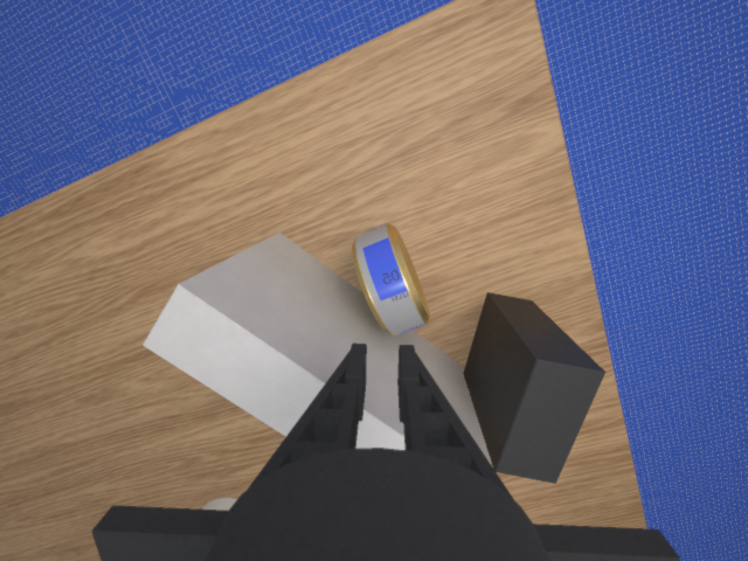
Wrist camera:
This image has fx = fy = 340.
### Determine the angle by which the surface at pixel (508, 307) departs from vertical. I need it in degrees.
Roughly 0 degrees

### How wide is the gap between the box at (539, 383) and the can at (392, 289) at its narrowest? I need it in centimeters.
Roughly 5.4 centimetres

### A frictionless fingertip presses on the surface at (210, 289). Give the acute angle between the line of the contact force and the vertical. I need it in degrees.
Roughly 90 degrees

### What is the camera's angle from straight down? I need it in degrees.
Roughly 18 degrees

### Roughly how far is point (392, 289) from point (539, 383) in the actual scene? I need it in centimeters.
Roughly 10.7 centimetres

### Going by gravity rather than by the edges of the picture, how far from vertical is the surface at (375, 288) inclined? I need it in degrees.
Roughly 76 degrees

